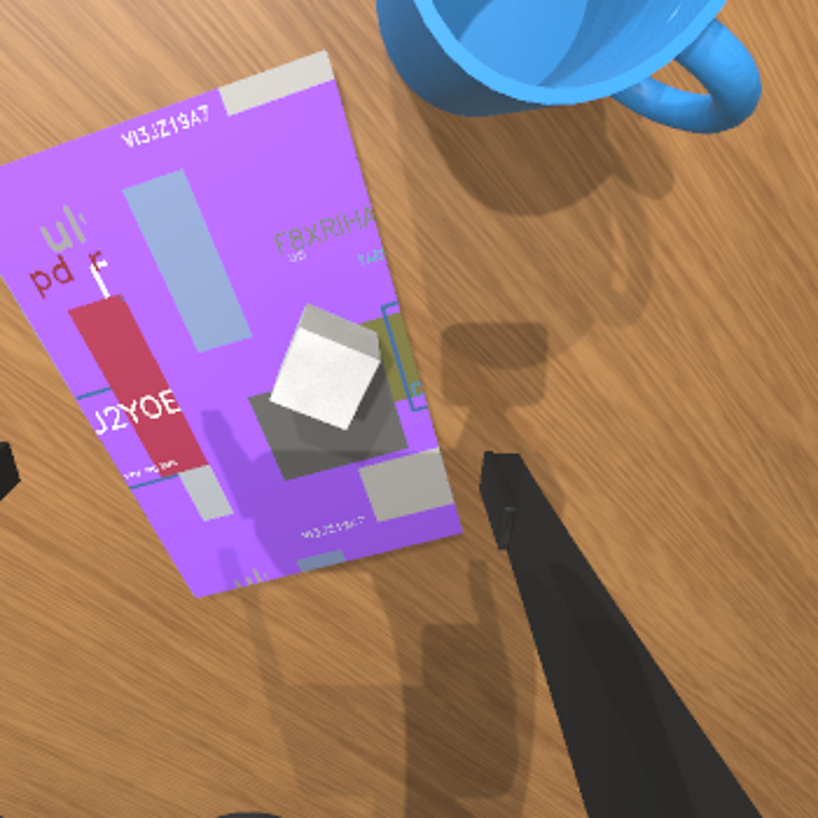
- If the hand keeps moving straight where it points, how far until the fingertips are level with the book near (x=206, y=316), in millimeters? No need to be exact. Return JSON.
- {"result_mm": 100}
- Would you say the end effector should go up or down, in its camera view, to point directly at the mug near (x=564, y=22)? Return JSON.
- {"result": "up"}
- How big is the sideways gap from the hand to the cube near (x=326, y=368), and which way, in millimeters? No need to be exact. Return JSON. Count right as positive.
- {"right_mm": 13}
